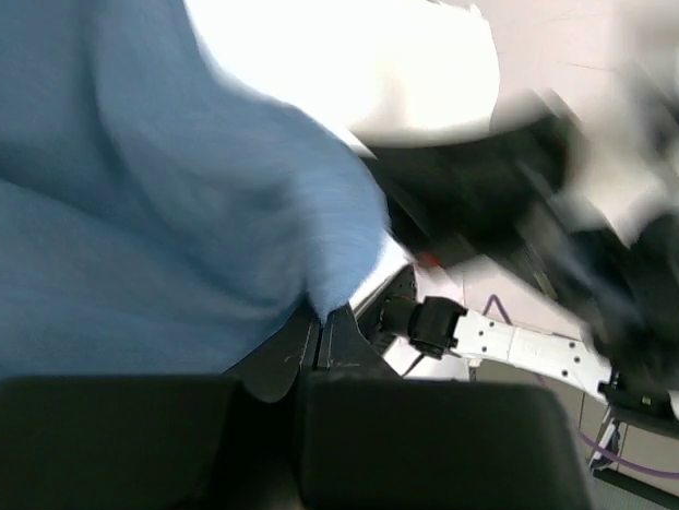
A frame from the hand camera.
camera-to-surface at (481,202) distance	218 millimetres
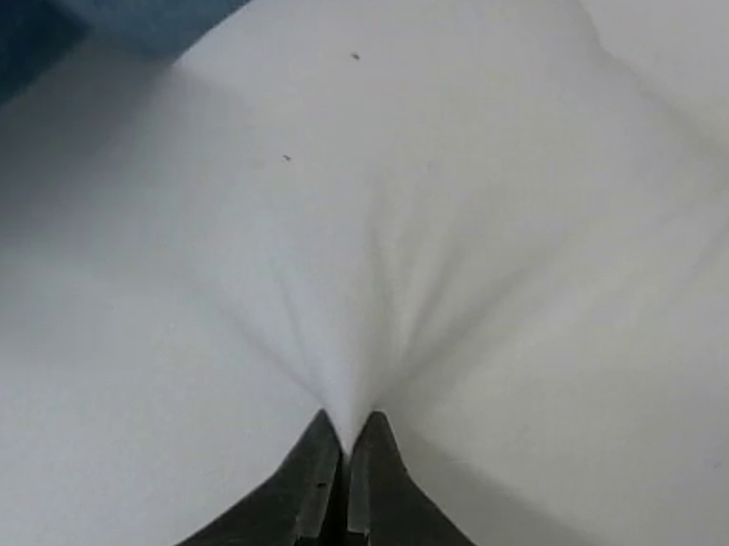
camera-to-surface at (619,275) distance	167 millimetres
